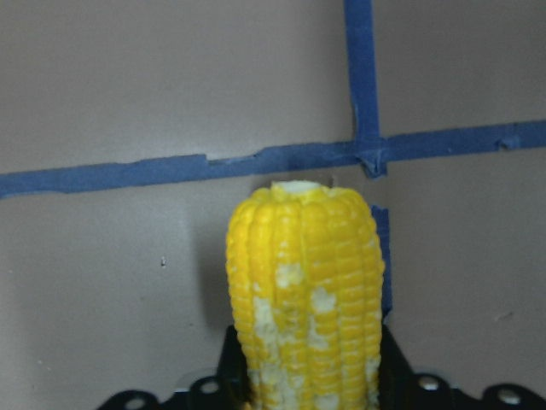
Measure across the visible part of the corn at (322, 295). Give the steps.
True size: about 4.7 cm
Edges: (230, 295), (380, 295)
Size in the image = 380 - 230 = 150 px
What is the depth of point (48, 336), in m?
0.165
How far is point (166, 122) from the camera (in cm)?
15.0
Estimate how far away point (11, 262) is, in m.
0.159
